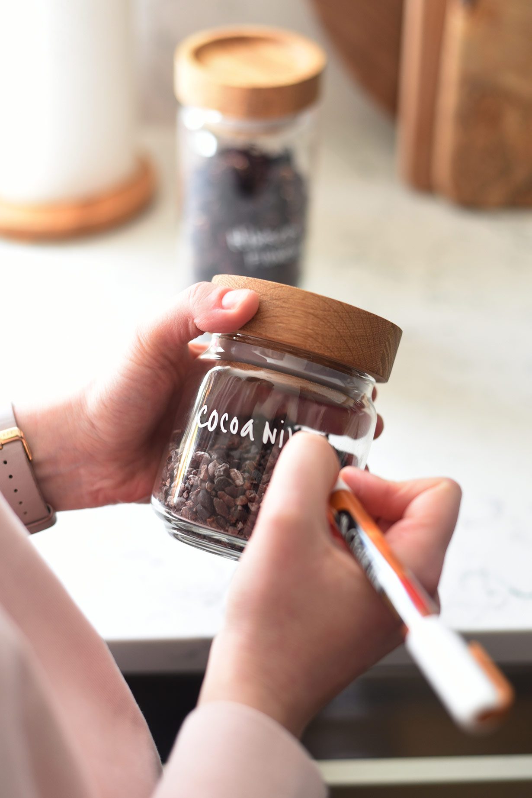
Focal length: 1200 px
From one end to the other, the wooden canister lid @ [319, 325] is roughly 90mm.
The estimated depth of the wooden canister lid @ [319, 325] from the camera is 546mm.
